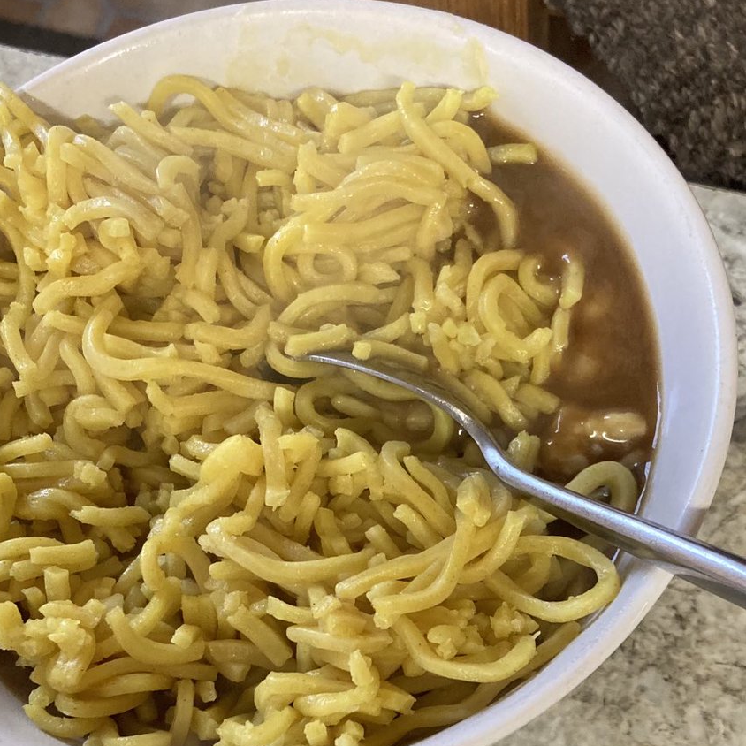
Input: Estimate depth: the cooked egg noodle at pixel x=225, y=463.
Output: 26.6 centimetres.
